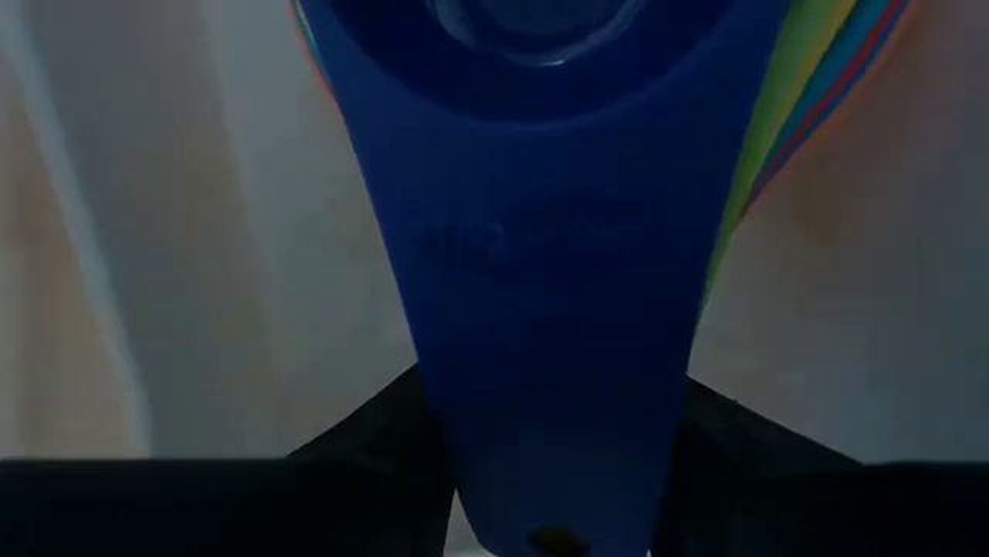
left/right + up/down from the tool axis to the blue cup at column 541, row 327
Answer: left: 0.5 cm; up: 2.9 cm
